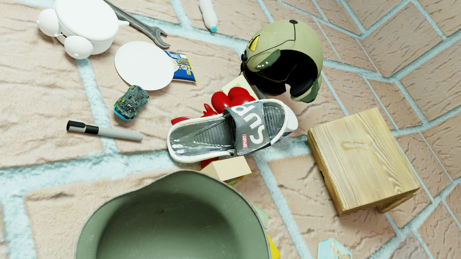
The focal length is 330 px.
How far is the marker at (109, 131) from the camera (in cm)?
61.8
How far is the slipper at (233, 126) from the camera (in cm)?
68.1
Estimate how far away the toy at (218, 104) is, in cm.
76.6
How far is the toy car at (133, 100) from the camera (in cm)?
68.1
